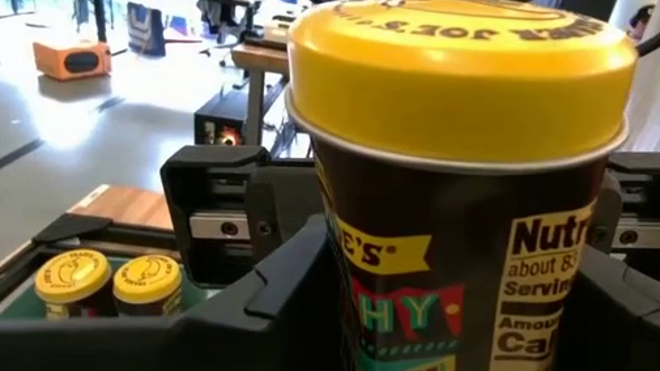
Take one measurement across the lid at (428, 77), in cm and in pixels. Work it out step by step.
Real size ~ 4.7 cm
Opposite edges: (290, 69), (628, 89)
Size in pixels = sqrt((628 - 290)**2 + (89 - 69)**2) = 339 px
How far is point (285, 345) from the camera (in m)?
0.058
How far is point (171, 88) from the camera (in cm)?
352.2
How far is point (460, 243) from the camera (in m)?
0.062
